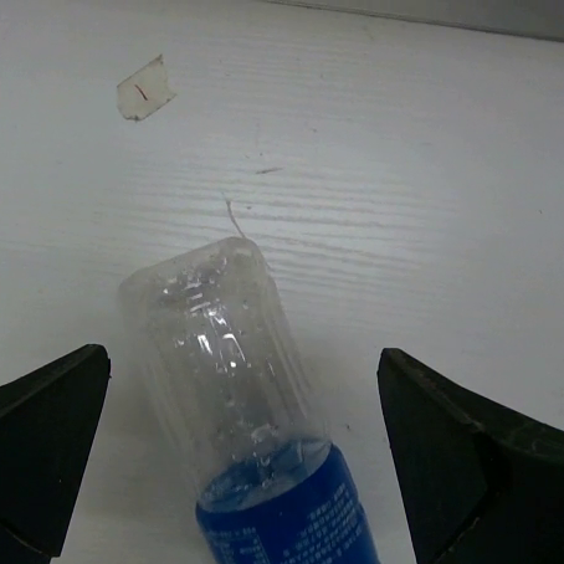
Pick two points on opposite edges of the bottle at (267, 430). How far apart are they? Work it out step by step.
Real size ≈ 6.6 cm
Edges: (184, 461), (314, 413)
Size in the image = √((314 - 184)² + (461 - 413)²) = 139 px
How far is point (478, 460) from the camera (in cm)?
7.9
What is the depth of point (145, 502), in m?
0.232
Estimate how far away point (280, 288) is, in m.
0.231
